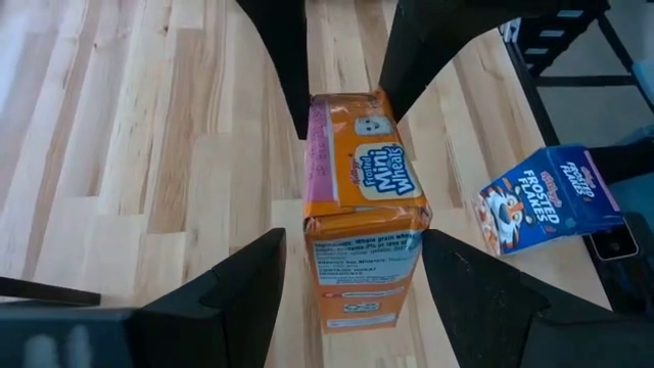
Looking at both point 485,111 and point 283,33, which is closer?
point 283,33

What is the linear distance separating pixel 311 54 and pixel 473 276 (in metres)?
0.44

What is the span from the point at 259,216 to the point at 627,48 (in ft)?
8.30

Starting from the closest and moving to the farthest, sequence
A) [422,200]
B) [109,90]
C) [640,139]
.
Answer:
[422,200] → [109,90] → [640,139]

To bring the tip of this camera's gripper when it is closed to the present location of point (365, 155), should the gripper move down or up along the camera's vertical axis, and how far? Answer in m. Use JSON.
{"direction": "up", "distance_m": 0.029}

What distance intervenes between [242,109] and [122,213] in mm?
177

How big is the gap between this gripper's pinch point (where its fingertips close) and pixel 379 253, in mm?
9

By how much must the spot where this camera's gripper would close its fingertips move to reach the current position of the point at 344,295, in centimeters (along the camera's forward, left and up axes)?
(2.7, 0.4, -2.6)

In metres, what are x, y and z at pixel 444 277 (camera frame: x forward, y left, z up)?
(0.090, -0.032, -0.025)

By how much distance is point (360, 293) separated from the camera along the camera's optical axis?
137mm

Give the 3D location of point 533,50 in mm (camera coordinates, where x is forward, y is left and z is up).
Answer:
(668, -418, 277)

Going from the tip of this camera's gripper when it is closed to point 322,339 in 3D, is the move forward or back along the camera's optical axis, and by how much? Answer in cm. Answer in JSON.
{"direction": "forward", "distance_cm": 20.5}

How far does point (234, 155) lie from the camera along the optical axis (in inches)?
15.08

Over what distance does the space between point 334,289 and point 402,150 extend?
2.40 inches

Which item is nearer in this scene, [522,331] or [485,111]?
[522,331]

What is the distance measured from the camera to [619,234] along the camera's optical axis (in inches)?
13.67

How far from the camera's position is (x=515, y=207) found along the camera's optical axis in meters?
0.32

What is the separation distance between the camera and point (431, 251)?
99mm

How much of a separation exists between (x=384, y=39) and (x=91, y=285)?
18.50 inches

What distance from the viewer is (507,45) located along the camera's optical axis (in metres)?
0.51

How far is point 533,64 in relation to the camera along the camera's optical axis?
70.4cm

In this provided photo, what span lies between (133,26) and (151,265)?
33.1cm

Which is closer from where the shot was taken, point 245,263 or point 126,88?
point 245,263

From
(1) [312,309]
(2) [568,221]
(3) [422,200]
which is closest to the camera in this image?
(3) [422,200]

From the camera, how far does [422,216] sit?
10.3 cm

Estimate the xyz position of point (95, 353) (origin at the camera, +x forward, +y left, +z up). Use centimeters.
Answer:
(3.7, 2.6, -1.9)

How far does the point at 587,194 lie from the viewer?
10.27 inches
